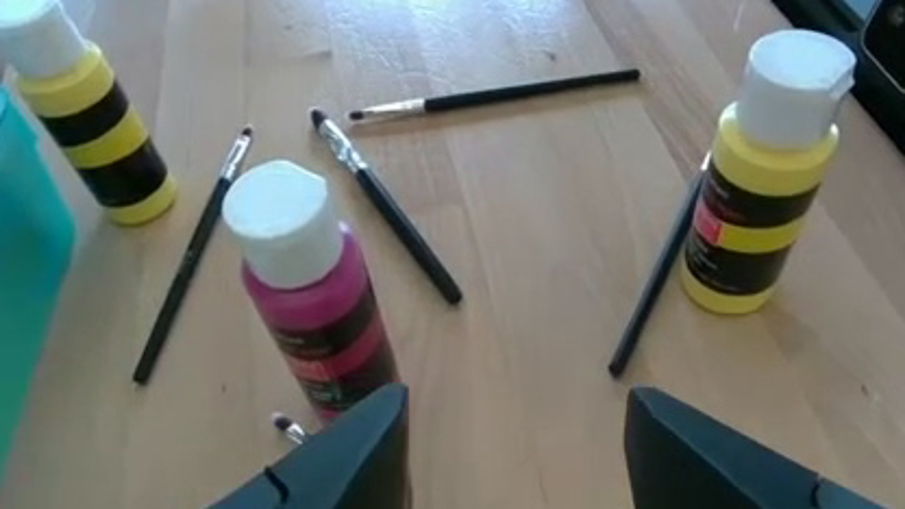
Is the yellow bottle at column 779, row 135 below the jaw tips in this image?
no
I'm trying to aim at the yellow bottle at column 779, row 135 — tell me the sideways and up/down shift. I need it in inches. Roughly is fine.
3 in right, 1 in up
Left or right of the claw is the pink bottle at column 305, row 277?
left
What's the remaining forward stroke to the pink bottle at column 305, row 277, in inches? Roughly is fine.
3 in
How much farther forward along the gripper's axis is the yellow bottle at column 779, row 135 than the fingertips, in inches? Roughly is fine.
4 in
